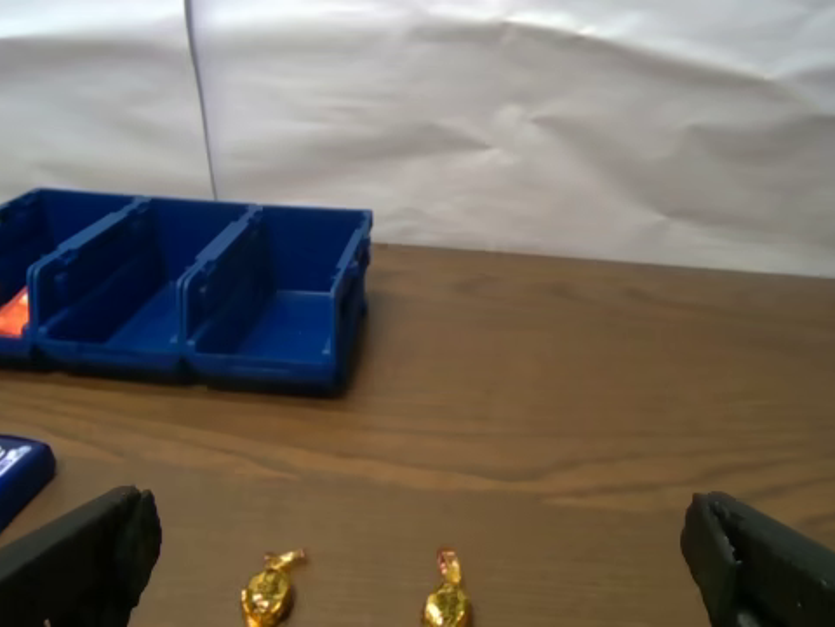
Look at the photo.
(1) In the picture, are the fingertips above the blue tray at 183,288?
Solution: No.
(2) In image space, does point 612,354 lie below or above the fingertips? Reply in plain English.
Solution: In the picture, point 612,354 is above the fingertips.
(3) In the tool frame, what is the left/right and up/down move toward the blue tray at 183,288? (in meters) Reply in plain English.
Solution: Aligning the claw with the blue tray at 183,288 in gripper coordinates takes 0.157 meters to the left and 0.078 meters down.
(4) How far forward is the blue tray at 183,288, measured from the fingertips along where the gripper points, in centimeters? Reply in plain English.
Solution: Moving straight along its axis, the tool tip reaches the level of the blue tray at 183,288 after 24.6 centimeters.
